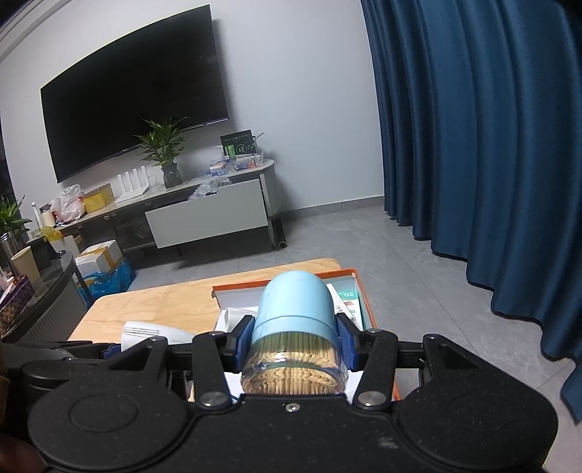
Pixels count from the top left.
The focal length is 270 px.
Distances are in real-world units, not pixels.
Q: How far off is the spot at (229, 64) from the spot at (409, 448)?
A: roughly 1.69 m
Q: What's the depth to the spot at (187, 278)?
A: roughly 1.29 m
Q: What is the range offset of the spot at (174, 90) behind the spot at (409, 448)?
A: roughly 1.16 m
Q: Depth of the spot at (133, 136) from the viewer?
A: roughly 1.28 m
